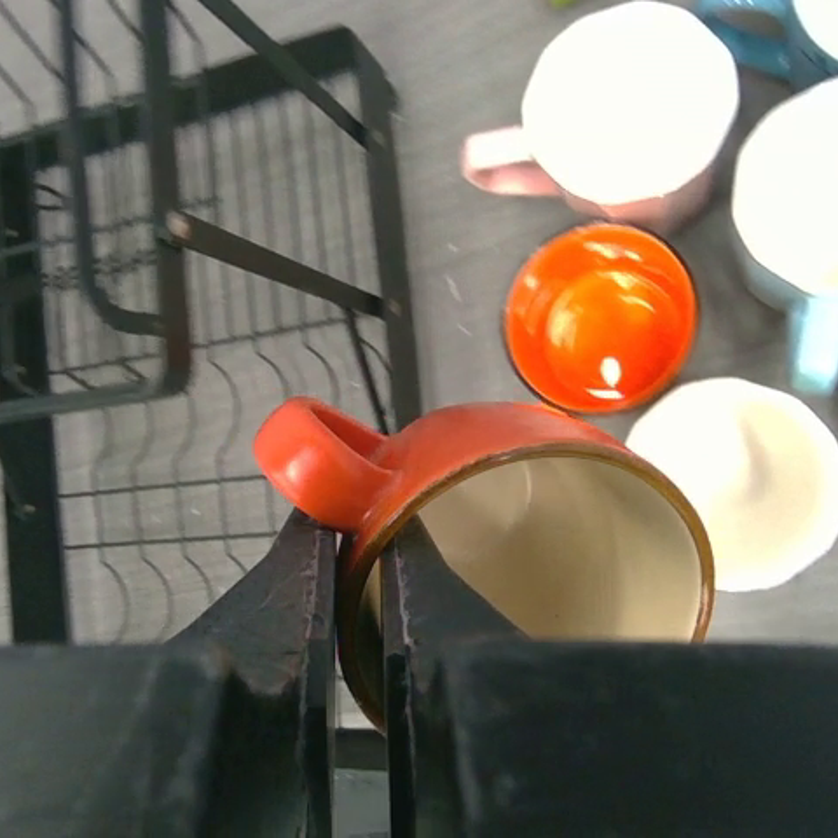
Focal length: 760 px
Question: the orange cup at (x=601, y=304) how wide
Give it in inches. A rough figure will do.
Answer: 3 in.

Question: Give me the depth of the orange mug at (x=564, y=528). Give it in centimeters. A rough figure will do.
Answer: 15 cm.

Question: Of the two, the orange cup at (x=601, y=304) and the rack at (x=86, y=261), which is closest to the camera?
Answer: The rack.

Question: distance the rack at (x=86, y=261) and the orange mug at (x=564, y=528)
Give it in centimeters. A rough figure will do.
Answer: 15 cm.

